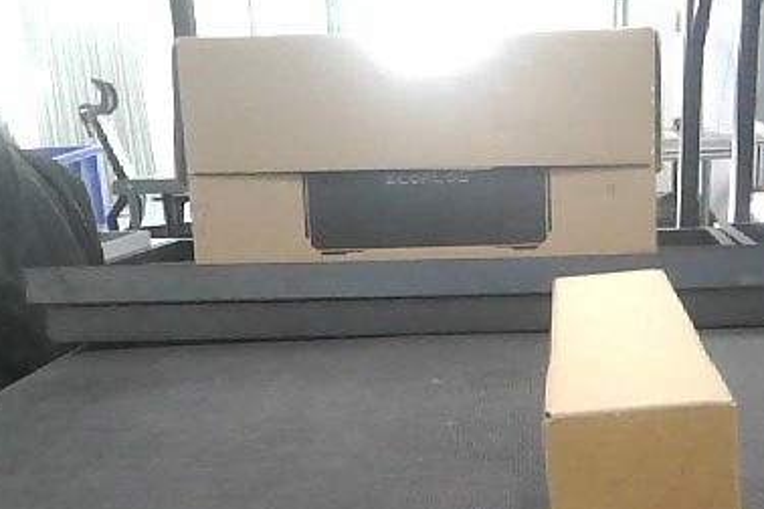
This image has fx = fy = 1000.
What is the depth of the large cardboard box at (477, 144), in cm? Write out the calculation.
Actual size: about 47.1 cm
Edges: (186, 151), (657, 141)
Size in pixels = sqrt((657 - 186)^2 + (151 - 141)^2) = 471 px
Depth = focal length * actual size / size in pixels = 1000 * 47.1 / 471 = 100.0 cm
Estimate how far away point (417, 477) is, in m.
0.65
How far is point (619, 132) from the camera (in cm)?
100.3
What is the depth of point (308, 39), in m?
1.00
